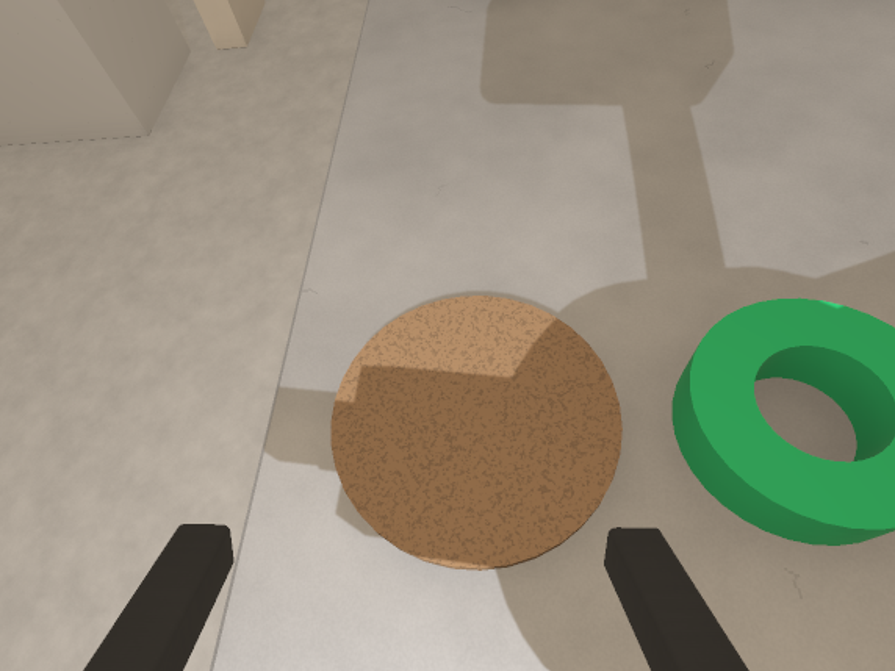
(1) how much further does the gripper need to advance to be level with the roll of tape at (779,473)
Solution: 1.6 cm
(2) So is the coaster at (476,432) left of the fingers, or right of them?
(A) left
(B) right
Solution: B
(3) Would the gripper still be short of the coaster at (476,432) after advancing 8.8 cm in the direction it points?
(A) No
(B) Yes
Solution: A
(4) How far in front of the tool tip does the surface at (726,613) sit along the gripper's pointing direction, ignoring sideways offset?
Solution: 0.7 cm
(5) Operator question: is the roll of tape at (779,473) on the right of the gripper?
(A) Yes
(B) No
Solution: A
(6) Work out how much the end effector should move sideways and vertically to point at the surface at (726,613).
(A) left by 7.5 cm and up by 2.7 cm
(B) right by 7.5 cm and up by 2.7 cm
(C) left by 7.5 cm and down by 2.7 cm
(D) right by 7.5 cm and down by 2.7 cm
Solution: D
